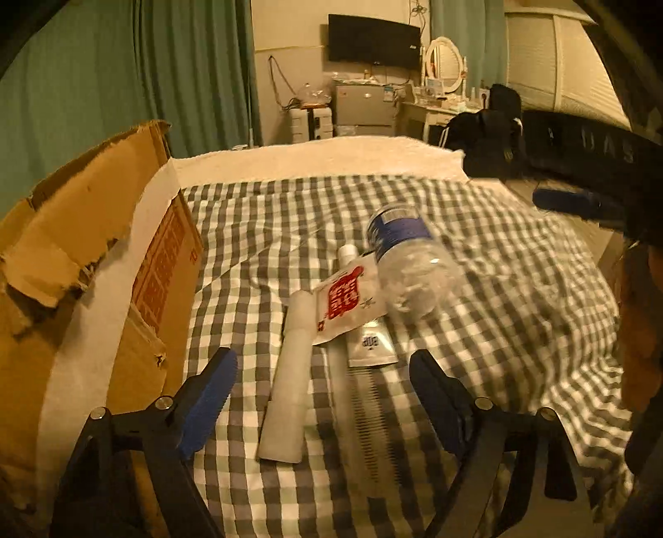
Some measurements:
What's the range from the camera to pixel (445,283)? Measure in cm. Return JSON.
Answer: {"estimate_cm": 16.7}
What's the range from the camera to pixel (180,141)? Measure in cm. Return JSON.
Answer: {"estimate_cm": 164.5}
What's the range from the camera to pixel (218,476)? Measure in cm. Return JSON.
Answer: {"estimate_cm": 10.6}
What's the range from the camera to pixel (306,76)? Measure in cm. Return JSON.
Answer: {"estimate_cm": 143.2}
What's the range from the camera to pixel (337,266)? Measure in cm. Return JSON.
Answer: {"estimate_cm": 22.4}
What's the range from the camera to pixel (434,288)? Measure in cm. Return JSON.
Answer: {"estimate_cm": 16.7}
